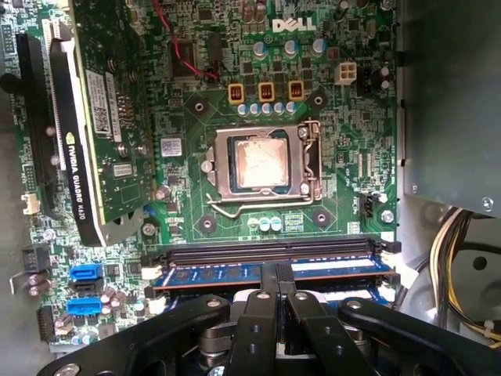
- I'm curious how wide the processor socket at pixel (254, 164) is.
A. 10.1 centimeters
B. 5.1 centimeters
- B.
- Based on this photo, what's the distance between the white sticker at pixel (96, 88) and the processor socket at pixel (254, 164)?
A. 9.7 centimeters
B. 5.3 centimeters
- A.
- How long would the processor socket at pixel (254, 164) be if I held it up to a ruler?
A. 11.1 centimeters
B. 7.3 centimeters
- B.
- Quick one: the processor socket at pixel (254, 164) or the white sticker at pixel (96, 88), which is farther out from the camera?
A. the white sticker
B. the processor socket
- B.
